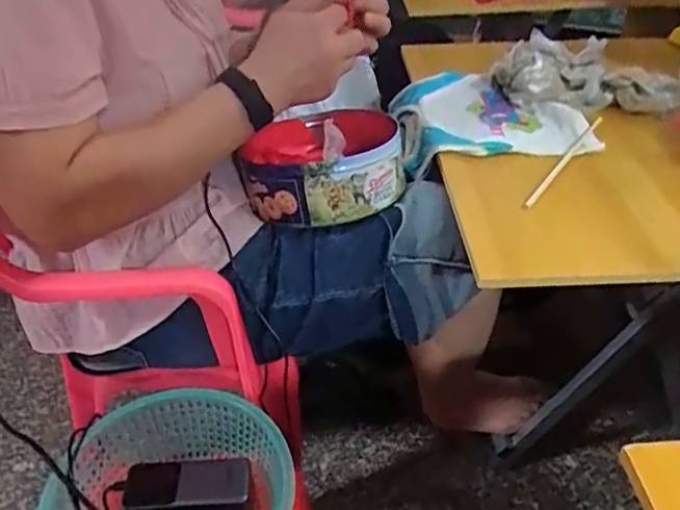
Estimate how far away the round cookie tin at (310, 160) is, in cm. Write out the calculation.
Endpoints: (236, 165), (403, 165)
Actual size ≈ 20.0 cm
Size in pixels = 403 − 236 = 167 px
Focal length ≈ 610 px
Depth = focal length × actual size ÷ size in pixels = 610 × 20.0 ÷ 167 = 73.1 cm
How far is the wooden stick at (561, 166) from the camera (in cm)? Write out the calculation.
Endpoints: (600, 116), (525, 207)
Actual size ≈ 13.8 cm
Size in pixels = √((600 − 525)² + (207 − 116)²) = 118 px
Depth = focal length × actual size ÷ size in pixels = 610 × 13.8 ÷ 118 = 71.3 cm
